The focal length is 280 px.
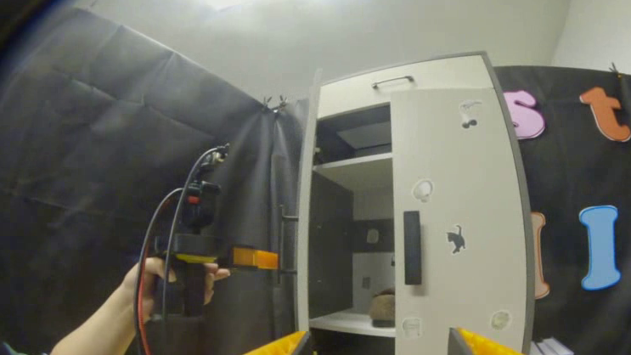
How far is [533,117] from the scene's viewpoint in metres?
0.719

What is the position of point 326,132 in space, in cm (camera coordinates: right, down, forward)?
(3.0, -16.0, 83.7)

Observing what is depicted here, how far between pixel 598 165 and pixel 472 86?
575 millimetres

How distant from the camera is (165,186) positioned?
762mm

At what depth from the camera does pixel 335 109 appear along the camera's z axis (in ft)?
2.501

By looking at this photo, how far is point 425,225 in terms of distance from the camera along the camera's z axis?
1.501 feet

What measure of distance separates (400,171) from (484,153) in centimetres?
17.6

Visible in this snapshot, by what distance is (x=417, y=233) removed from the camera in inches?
17.58

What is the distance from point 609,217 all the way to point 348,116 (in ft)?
3.046

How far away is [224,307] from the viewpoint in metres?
0.962

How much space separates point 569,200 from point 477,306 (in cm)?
59.5

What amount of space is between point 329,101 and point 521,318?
787mm

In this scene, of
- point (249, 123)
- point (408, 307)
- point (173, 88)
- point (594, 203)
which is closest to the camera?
point (408, 307)

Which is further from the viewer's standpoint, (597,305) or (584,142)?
(584,142)

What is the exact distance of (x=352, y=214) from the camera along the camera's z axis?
905 millimetres

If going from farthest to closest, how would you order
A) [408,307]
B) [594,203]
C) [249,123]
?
[249,123] > [594,203] > [408,307]

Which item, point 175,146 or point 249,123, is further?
point 249,123

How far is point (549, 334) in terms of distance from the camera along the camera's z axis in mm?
476

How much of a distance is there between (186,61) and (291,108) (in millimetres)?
611

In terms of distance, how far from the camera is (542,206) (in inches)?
24.97

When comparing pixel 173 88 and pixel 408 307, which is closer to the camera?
pixel 408 307

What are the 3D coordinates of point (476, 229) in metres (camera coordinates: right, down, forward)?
(0.288, 0.100, 0.418)

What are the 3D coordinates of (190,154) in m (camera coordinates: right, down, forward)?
(-0.428, -0.104, 0.862)
